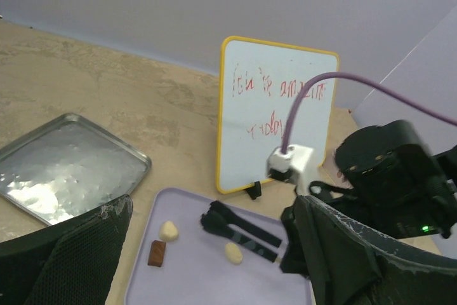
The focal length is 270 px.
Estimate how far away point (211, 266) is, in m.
0.437
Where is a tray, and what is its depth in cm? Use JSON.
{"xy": [68, 168], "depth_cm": 43.5}
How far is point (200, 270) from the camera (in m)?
0.426
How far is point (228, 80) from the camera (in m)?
0.457
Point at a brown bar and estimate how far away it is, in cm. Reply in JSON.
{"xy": [155, 260], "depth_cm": 39.4}
